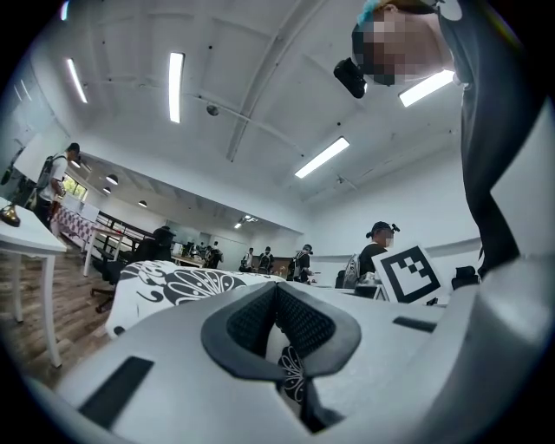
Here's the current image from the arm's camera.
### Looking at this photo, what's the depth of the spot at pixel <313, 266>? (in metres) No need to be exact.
3.41 m

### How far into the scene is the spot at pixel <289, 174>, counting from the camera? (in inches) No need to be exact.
134 in

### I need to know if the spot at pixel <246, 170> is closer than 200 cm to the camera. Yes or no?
no

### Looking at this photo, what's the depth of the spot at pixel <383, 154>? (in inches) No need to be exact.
80 in

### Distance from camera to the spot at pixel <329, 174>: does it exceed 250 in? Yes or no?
no

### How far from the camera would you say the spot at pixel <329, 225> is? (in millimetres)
3319 mm

